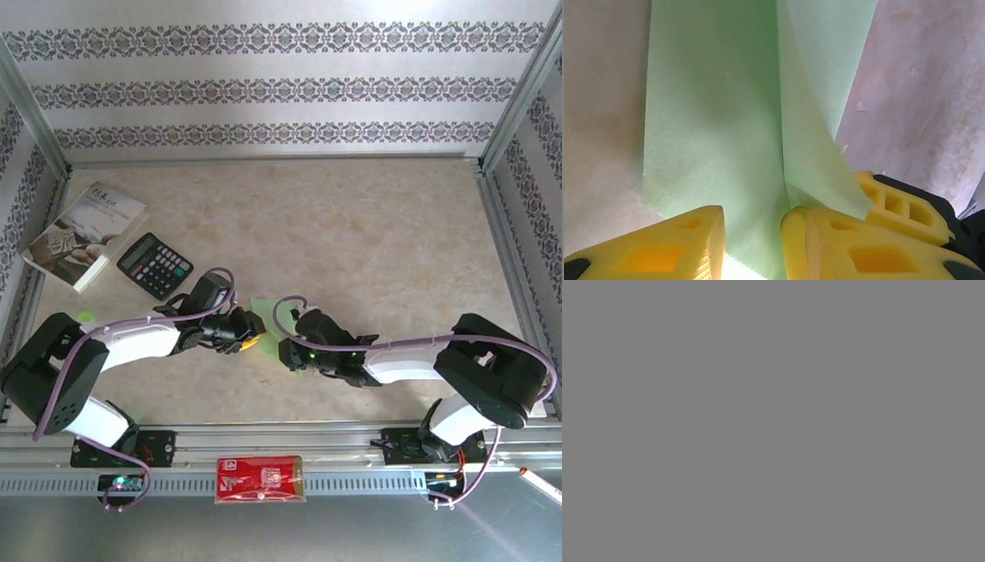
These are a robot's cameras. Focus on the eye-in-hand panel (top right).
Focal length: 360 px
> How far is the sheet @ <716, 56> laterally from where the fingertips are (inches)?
left 0.6 in
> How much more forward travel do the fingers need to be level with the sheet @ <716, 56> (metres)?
about 0.025 m
